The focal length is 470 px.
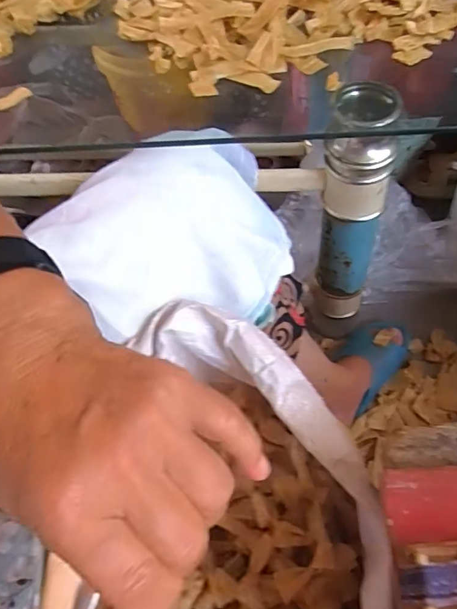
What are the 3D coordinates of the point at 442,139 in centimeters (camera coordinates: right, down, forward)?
(43.6, -33.7, 88.9)

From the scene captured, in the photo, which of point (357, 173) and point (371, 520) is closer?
point (371, 520)

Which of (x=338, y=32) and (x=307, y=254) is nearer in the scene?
(x=338, y=32)

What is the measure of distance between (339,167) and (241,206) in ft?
0.378

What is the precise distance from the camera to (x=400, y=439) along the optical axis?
300mm

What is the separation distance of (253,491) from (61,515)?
0.278 m

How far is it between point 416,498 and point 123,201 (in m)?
0.334

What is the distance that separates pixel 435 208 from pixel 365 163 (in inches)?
21.95

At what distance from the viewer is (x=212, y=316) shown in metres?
0.418

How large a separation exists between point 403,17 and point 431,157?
47.0cm

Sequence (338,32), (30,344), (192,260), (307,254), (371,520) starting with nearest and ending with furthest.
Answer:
(30,344) → (371,520) → (192,260) → (338,32) → (307,254)

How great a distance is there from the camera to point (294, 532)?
1.302ft

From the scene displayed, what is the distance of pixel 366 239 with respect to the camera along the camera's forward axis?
24.51 inches

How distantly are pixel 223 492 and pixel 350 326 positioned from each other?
64.4 centimetres

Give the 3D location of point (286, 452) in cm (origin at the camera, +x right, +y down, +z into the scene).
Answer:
(5.7, 13.7, 44.9)

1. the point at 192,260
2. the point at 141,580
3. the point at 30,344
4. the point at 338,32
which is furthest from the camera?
the point at 338,32

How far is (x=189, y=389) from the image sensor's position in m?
0.214

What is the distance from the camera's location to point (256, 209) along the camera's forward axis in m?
0.512

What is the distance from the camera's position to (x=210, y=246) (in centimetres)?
45.4

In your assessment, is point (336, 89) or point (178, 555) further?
point (336, 89)

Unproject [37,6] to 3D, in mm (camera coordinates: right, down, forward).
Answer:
(-221, -352, 553)

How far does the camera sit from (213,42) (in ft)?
1.576

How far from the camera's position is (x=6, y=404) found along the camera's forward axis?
20.3 cm
